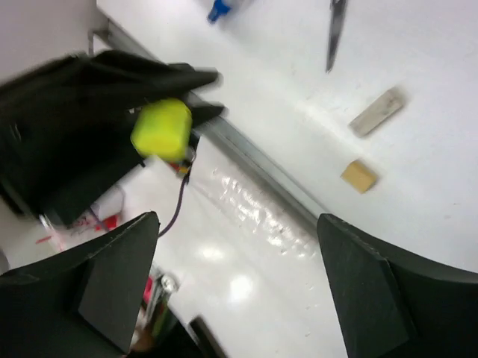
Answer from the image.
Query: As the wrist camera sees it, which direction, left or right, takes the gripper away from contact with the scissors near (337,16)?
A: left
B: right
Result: A
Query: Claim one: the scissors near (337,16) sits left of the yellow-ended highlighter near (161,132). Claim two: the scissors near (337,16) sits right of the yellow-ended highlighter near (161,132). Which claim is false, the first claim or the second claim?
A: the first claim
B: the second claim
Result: A
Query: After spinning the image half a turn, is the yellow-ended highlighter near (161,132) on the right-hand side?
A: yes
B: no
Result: A
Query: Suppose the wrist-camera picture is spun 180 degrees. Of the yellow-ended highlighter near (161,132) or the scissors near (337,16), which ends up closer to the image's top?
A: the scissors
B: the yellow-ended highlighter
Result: B
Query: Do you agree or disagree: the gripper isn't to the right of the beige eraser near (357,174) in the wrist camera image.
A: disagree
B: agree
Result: B
